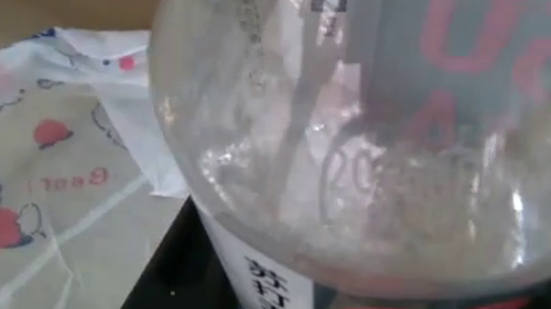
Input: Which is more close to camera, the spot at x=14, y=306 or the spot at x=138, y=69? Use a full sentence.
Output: Weighing the spot at x=14, y=306 against the spot at x=138, y=69 for camera distance, the nearer is the spot at x=14, y=306.
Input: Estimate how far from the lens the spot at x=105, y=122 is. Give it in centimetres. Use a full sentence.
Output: Seen from the camera, the spot at x=105, y=122 lies at a depth of 43.5 centimetres.
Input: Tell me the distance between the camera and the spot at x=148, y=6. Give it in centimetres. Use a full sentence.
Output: The estimated depth of the spot at x=148, y=6 from the camera is 54.7 centimetres.
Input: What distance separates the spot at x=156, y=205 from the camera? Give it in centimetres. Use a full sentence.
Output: The distance from the camera to the spot at x=156, y=205 is 39.6 centimetres.
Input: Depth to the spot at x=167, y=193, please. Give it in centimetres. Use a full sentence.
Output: Looking through the camera, the spot at x=167, y=193 is about 40.1 centimetres away.
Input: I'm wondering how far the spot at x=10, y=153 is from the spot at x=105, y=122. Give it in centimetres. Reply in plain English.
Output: Straight-line distance, the spot at x=105, y=122 to the spot at x=10, y=153: 8.3 centimetres.
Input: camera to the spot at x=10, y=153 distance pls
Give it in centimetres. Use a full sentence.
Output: The distance from the camera to the spot at x=10, y=153 comes out to 41.1 centimetres.
